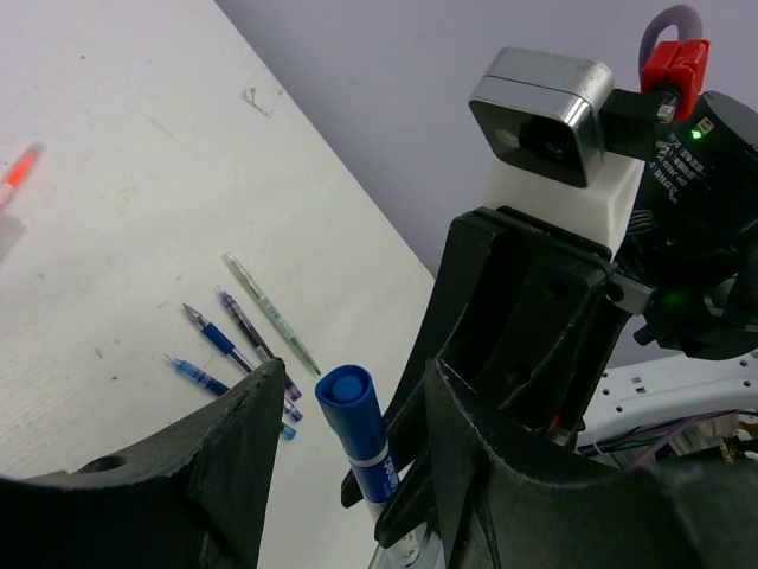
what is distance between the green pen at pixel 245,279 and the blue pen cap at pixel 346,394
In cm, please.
33.3 cm
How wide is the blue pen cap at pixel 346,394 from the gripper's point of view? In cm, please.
1.5 cm
